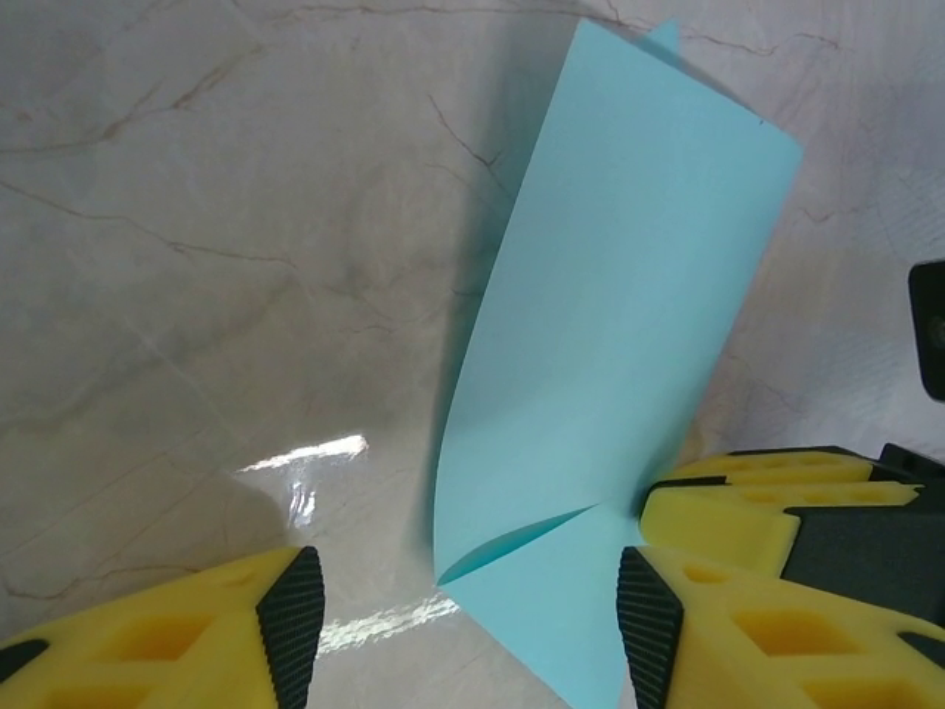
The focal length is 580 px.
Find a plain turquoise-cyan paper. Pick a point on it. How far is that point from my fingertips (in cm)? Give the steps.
Where the fingertips would meet: at (469, 575), depth ≈ 9.3 cm
Plain turquoise-cyan paper: at (657, 183), depth ≈ 12.9 cm
Forward = object depth - fingertip depth = 12.9 - 9.3 = 3.6 cm
Right of the fingertips ≈ 4.2 cm
Down from the fingertips ≈ -7.4 cm
Distance = √(forward² + right² + down²) = √(3.6² + 4.2² + (-7.4)²) = 9.2 cm
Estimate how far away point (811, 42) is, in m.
0.153
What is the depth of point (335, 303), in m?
0.088
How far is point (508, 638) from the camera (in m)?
0.146
